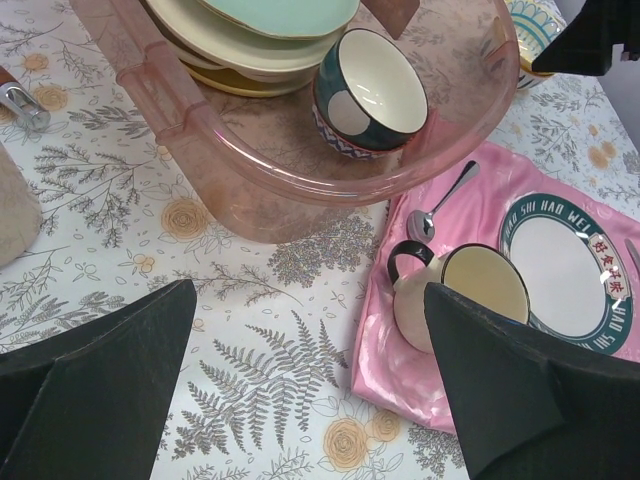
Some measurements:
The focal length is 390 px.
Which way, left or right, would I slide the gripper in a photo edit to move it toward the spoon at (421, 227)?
right
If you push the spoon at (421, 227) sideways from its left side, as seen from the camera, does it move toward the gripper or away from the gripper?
away from the gripper
